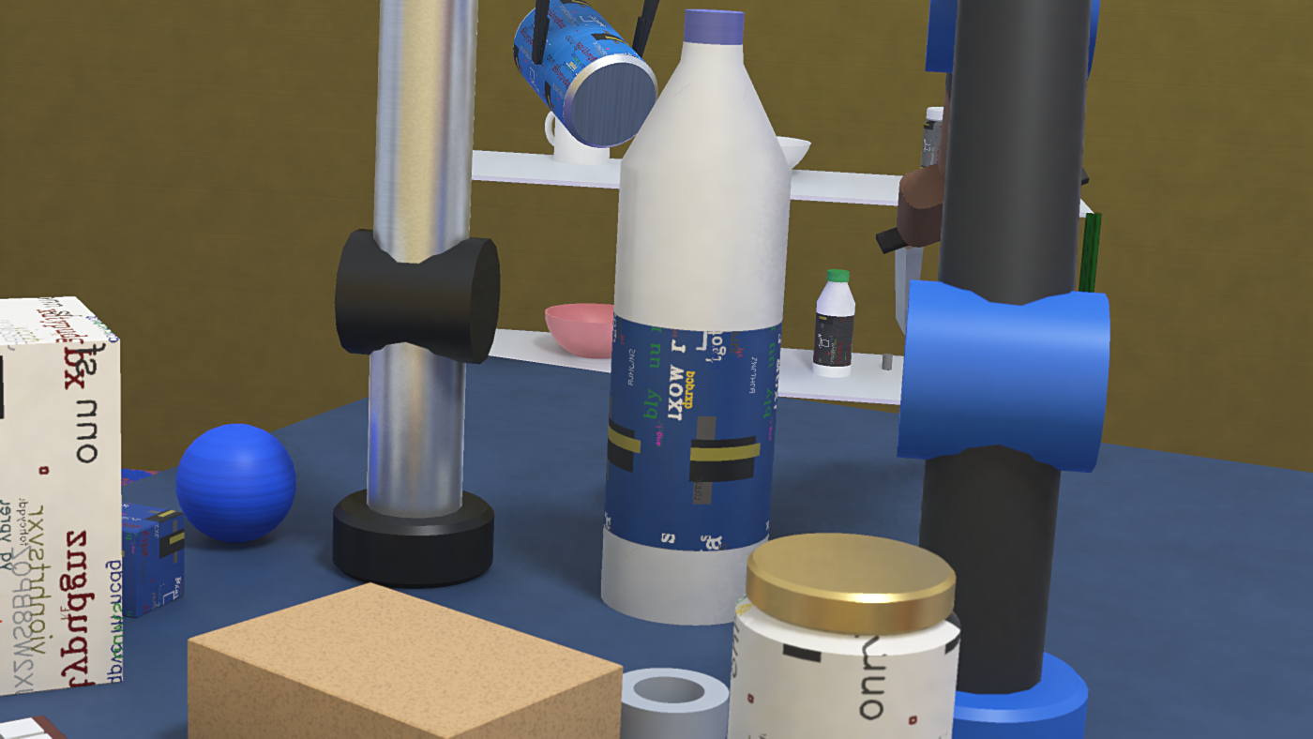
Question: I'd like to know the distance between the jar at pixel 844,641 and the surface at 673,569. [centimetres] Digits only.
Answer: 34.8

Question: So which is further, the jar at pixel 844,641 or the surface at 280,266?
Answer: surface at 280,266

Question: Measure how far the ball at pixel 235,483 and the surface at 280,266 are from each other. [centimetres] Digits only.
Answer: 286.0

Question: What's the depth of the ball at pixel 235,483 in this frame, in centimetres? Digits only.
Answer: 109.4

